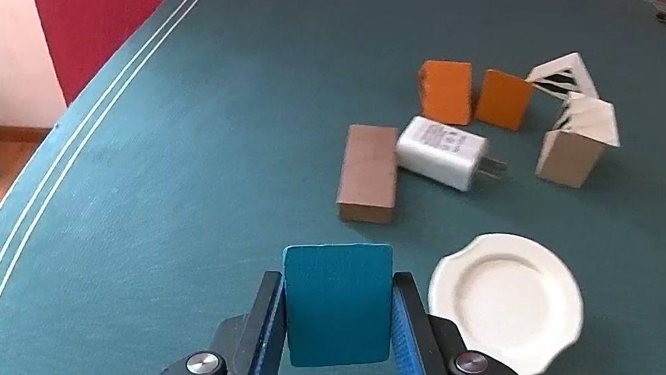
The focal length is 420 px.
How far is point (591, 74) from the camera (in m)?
0.306
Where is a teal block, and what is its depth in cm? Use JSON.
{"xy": [337, 287], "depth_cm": 10.9}
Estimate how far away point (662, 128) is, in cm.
25.8
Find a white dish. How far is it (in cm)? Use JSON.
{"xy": [510, 296], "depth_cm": 15.7}
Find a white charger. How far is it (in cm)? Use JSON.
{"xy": [442, 152], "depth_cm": 21.0}
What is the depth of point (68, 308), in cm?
17.0
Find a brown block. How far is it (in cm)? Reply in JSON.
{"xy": [367, 177], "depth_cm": 20.9}
